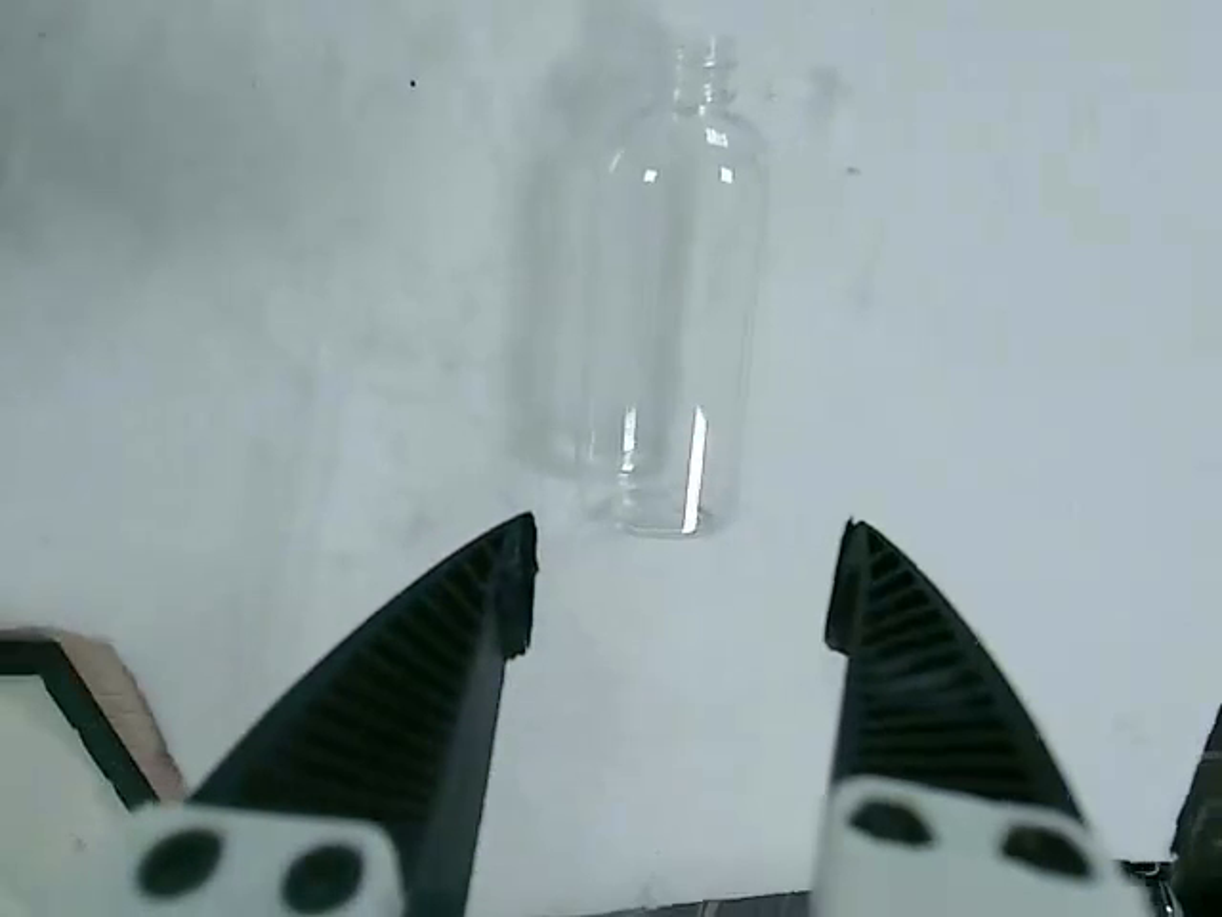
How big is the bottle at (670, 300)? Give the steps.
True span ≈ 12.1 cm
Edges: (650, 533), (694, 44)
Apparent span = √((694 − 650)² + (533 − 44)²) = 491 px
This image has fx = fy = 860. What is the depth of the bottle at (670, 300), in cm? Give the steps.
Depth = focal length × true span / apparent span = 860 × 12.1 / 491 = 21.2 cm
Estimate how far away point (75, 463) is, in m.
0.18
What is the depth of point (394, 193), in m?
0.19
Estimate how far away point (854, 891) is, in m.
0.07
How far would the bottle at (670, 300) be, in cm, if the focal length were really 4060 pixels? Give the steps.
Depth = focal length × true span / apparent span = 4060 × 12.1 / 491 = 100.1 cm
